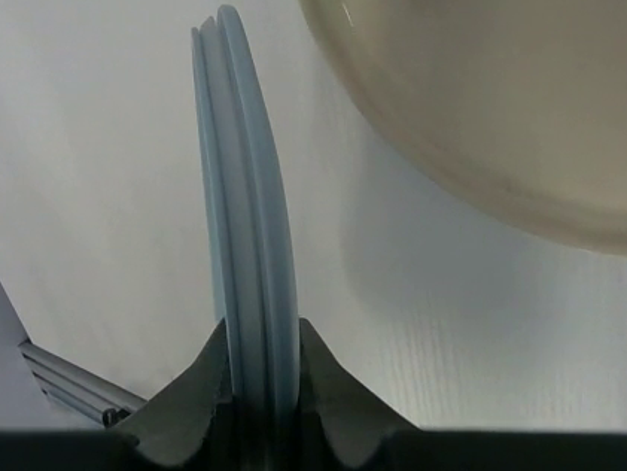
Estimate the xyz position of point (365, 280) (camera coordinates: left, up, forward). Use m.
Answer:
(-0.024, -0.021, 0.270)

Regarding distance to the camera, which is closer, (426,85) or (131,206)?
(426,85)

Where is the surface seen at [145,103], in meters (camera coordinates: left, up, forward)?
(0.089, 0.070, 0.306)

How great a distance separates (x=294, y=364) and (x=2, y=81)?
37.9cm

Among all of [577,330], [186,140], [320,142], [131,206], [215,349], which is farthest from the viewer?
[131,206]

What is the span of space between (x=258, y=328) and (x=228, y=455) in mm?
25

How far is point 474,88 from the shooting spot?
0.624 ft

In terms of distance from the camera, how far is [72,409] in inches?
26.42

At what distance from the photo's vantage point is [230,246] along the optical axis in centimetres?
10.0

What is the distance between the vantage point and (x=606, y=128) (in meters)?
0.173

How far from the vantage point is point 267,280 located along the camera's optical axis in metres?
0.100

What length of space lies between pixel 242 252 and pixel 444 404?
0.208 meters

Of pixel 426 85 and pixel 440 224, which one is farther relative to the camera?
pixel 440 224

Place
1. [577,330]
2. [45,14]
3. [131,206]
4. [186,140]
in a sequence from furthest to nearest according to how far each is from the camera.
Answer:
[131,206], [45,14], [186,140], [577,330]

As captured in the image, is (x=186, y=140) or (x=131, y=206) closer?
(x=186, y=140)

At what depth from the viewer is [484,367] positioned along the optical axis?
0.252 m

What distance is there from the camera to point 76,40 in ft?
1.038

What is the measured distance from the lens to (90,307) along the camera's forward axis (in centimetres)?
48.7

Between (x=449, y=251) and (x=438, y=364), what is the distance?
0.205 ft

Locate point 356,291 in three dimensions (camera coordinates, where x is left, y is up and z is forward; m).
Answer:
(-0.020, -0.027, 0.277)

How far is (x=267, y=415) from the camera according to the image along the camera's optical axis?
0.337 feet

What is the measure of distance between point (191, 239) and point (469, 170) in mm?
187

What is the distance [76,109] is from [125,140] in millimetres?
45
